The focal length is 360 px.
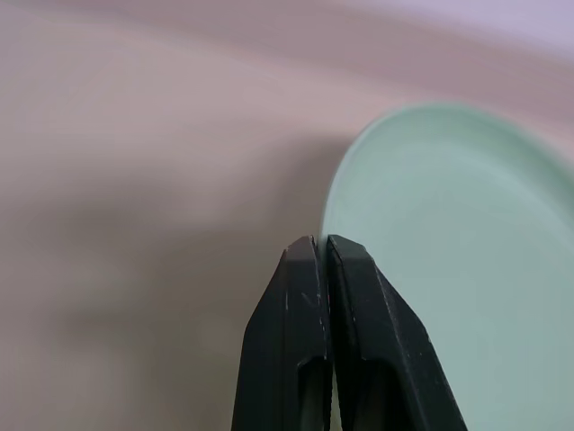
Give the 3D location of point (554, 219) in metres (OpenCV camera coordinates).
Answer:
(0.140, 0.002, 0.184)

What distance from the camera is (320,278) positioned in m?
0.074

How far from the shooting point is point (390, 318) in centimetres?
6.5

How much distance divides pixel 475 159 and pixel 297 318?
152mm

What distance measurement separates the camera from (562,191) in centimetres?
18.3

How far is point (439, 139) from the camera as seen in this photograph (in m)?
0.165

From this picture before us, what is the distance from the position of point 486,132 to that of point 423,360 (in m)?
0.150

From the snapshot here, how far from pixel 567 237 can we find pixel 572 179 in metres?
0.030

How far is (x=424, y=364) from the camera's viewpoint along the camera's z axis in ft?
0.197

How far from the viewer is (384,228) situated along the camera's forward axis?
132 millimetres

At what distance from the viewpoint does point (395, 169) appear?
0.476 feet

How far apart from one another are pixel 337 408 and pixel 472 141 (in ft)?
0.483

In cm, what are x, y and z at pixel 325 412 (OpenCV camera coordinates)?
(0.7, 3.6, 6.5)

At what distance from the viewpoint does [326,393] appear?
6.4 centimetres

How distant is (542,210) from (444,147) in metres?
0.068

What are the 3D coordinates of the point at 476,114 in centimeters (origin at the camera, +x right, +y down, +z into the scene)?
(8.9, -4.8, 16.7)

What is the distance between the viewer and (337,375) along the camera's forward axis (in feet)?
0.226

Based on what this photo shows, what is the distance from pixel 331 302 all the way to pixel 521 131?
6.14 inches
